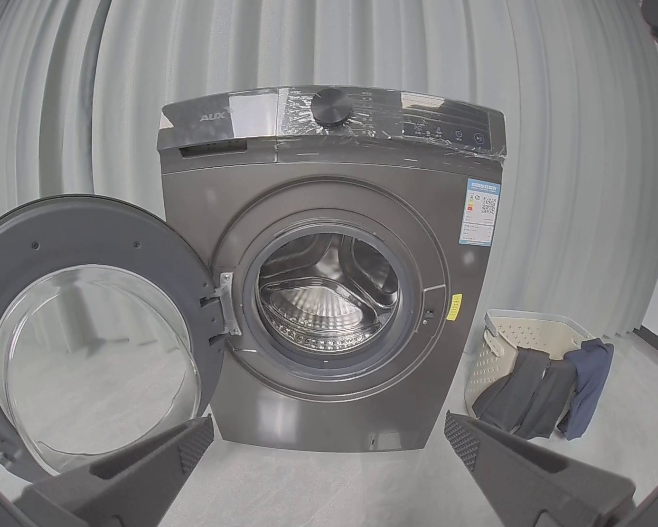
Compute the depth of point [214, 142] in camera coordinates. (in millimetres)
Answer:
350 millimetres
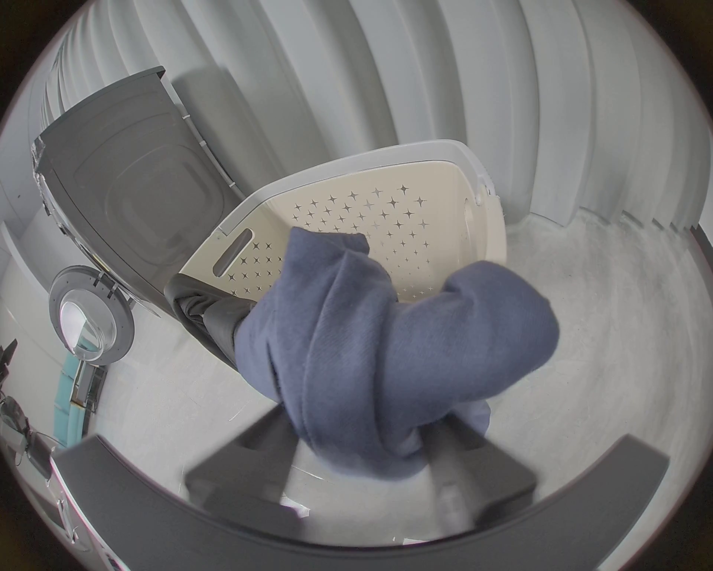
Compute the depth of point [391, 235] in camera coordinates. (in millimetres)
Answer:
315 millimetres
